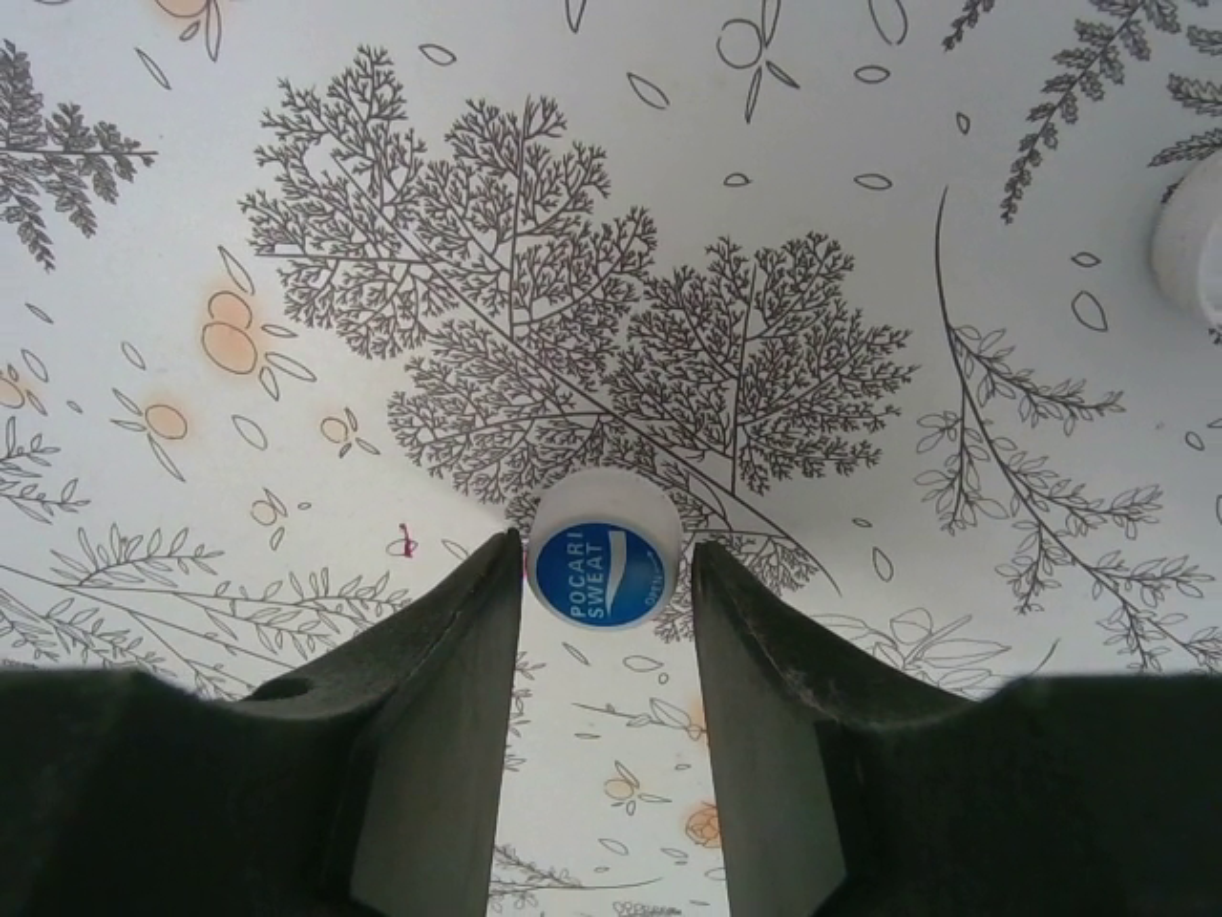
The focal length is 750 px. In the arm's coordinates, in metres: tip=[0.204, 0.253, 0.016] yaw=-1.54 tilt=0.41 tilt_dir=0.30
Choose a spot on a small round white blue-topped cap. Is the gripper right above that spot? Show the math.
Small round white blue-topped cap: pixel (600, 570)
Where the gripper would land: (605, 552)
Error right in the image ≈ 0.001 m
Error up in the image ≈ 0.004 m
Image right, in the arm's axes = (cos(yaw), sin(yaw)) = (cos(-1.54), sin(-1.54)) = (0.031, -1.000)
Image up, in the arm's axes = (-sin(yaw), cos(yaw)) = (1.000, 0.031)
Move = error right × image right + error up × image up = 0.001 × (0.031, -1.000) + 0.004 × (1.000, 0.031) = (0.004, -0.001) m
Goal = tip + move = (0.204, 0.253) + (0.004, -0.001) = (0.208, 0.252) m
Length of the move = √(0.004² + (-0.001)²) = 0.004 m
Lined up (within 0.02 m)? 0.004 < 0.02, so yes
